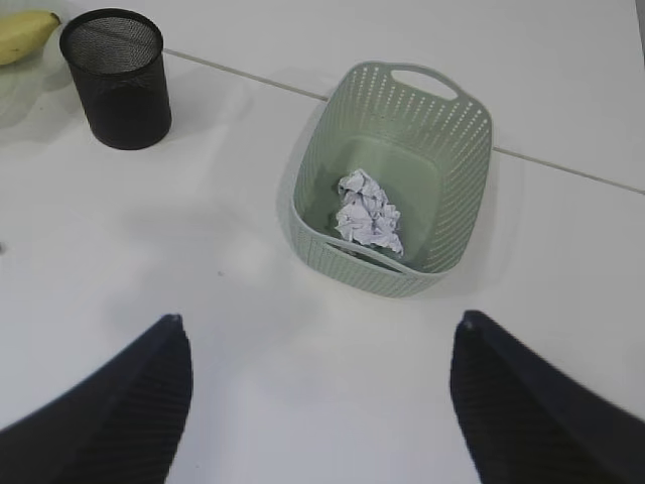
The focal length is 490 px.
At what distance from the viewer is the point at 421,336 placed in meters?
0.448

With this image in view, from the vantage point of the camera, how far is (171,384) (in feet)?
0.338

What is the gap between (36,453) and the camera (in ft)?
0.211

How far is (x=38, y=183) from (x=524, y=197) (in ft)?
1.613

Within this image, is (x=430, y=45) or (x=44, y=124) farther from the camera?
(x=430, y=45)

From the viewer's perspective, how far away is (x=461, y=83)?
61.2cm

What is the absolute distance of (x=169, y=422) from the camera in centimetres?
10.3

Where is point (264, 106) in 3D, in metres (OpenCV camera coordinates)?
(-0.067, -0.130, 0.553)

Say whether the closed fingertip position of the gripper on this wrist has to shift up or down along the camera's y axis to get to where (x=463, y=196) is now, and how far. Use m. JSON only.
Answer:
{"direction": "up", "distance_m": 0.050}

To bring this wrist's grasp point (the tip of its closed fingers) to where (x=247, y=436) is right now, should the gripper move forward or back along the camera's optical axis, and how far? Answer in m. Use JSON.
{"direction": "forward", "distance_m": 0.267}

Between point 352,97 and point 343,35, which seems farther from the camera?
point 343,35

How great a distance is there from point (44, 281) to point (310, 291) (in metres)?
0.227

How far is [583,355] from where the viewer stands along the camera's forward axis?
46.2 centimetres

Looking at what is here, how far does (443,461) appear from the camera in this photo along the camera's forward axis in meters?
0.399

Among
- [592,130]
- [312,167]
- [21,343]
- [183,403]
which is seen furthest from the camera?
[592,130]

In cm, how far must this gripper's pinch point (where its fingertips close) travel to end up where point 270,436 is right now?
30.7

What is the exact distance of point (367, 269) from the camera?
39.6 centimetres

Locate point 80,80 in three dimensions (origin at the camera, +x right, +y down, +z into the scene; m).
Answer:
(-0.208, -0.122, 0.426)

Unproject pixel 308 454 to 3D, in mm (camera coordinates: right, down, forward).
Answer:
(-12, 180, 388)

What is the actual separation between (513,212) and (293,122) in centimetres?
25.7

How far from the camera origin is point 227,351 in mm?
417

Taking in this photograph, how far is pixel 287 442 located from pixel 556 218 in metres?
0.360

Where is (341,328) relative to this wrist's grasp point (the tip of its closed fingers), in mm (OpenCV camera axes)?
(16, 69, 320)

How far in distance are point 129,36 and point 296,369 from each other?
34.2 cm

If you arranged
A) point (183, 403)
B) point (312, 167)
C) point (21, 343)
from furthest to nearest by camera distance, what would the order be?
point (312, 167)
point (21, 343)
point (183, 403)

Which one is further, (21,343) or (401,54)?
(401,54)

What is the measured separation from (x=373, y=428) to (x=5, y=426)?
0.912ft
